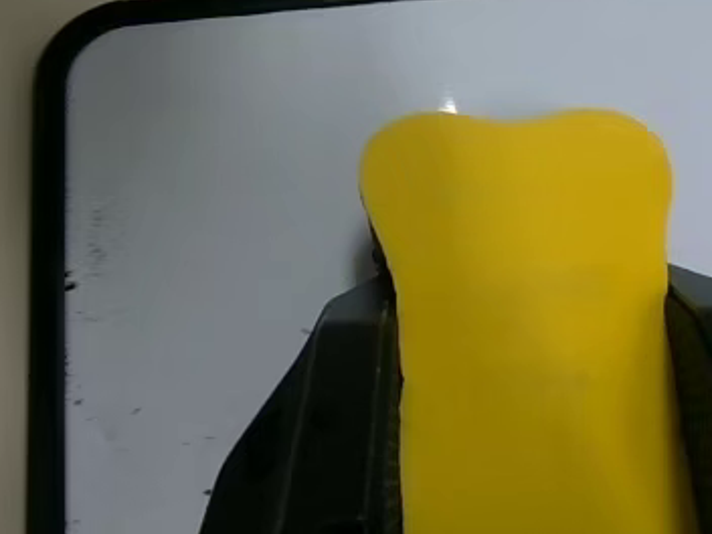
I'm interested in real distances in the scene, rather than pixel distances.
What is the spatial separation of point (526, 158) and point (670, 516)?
0.140 ft

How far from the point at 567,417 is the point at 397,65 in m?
0.059

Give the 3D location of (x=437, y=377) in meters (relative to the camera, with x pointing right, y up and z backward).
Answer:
(0.009, -0.012, -0.086)

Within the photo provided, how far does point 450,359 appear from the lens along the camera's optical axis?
0.285 feet

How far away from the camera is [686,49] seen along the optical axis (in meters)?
0.119

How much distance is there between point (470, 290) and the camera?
0.089 meters

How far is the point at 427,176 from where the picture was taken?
0.094 meters

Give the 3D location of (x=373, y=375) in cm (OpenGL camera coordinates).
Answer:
(0.2, -1.0, -7.7)

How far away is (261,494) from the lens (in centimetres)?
6.7

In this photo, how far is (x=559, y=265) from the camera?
9.0cm

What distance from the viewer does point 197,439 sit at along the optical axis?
0.322ft

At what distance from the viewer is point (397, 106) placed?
0.115 meters

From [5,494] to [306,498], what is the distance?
4.9cm

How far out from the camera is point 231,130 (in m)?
0.111

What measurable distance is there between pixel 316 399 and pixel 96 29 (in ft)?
0.226

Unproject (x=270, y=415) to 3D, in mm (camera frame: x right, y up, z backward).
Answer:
(-8, -14, -76)

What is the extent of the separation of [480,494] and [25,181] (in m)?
0.072

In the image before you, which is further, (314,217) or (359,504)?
(314,217)

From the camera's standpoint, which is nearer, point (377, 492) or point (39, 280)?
point (377, 492)

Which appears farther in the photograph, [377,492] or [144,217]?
[144,217]

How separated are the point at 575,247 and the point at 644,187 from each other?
1.2 centimetres
